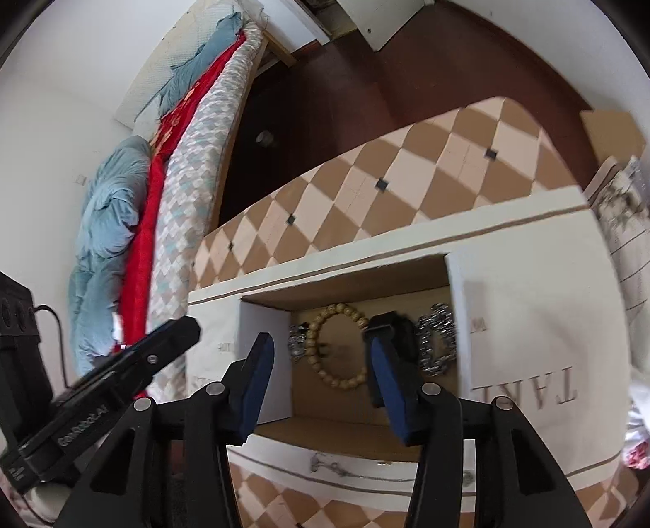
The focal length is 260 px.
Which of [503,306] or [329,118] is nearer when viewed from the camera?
[503,306]

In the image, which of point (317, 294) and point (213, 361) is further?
point (213, 361)

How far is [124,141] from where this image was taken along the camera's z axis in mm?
887

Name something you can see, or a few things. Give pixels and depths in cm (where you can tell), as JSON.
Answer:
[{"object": "wooden bead bracelet", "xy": [345, 382]}, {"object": "thin chain", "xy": [337, 465]}, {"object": "white printed box", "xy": [531, 324], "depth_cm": 14.3}]

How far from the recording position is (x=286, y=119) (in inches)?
48.89

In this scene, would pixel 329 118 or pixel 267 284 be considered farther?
pixel 329 118

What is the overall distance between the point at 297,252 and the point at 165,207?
1.579 feet

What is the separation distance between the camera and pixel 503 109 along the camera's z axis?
191 millimetres

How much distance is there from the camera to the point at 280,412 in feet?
0.721

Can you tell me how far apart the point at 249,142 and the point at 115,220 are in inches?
42.14

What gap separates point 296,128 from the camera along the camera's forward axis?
1.159 m

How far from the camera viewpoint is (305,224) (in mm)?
296

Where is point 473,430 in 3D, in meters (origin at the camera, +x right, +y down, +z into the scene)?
(0.048, 0.053, 0.059)

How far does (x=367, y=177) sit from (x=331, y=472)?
12.22 inches

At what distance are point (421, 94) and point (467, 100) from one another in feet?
0.652

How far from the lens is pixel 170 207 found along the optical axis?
1.805ft

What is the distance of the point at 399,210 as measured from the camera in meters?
0.233

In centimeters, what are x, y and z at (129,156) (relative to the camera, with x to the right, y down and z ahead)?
(-79.0, -44.9, 74.6)
